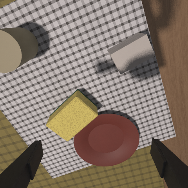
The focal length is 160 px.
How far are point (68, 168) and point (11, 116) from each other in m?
0.197

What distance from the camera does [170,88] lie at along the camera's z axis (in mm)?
1166

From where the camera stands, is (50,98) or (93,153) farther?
(93,153)

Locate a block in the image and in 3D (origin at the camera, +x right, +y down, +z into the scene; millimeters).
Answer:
[131,52], at (61, -68, 262)

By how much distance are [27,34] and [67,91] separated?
5.05 inches

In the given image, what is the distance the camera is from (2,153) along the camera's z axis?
403 mm

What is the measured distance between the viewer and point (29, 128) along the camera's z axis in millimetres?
375

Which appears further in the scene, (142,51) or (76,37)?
(76,37)

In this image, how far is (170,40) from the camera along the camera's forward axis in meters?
1.030

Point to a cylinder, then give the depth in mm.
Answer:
(6, 48), 225 mm

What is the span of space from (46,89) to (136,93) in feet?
0.621

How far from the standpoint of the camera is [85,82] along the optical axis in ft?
1.097

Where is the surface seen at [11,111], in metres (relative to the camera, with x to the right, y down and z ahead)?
(-0.179, 0.038, 0.356)

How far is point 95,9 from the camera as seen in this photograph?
281 millimetres

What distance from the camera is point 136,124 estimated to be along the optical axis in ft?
1.247

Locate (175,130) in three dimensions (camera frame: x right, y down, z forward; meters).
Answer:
(0.667, 0.297, 1.318)

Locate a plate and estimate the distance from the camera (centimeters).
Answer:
(107, 140), 39.1 centimeters

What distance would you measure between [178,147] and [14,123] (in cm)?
143.0

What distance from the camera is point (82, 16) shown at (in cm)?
28.5

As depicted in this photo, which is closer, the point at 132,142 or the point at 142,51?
the point at 142,51

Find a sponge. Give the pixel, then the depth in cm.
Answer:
[72, 115], 31.8 cm
